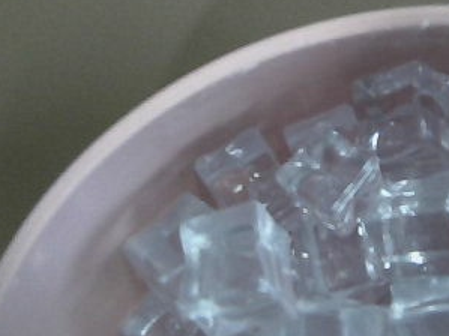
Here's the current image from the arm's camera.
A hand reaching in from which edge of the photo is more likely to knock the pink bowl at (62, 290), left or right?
left

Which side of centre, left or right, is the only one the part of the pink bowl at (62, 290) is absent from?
right

